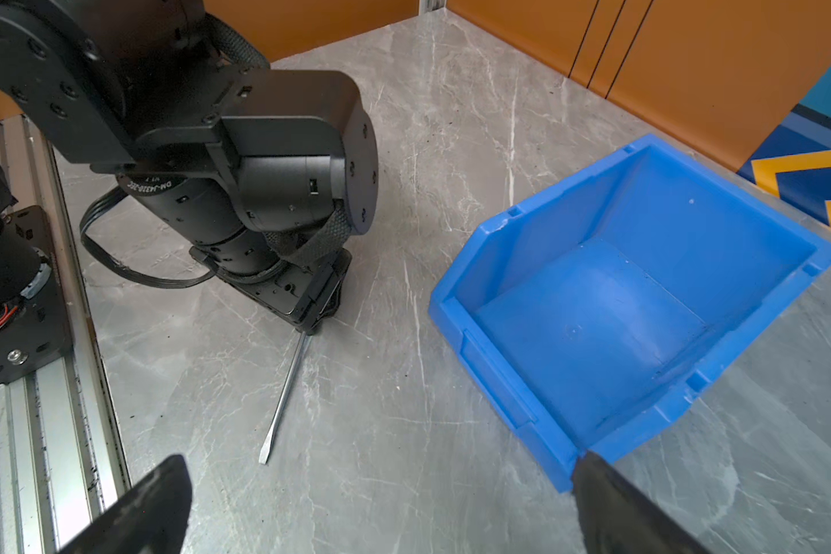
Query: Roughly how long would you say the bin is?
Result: 0.25 m
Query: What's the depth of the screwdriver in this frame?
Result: 0.31 m
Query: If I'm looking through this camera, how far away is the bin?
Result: 0.28 m
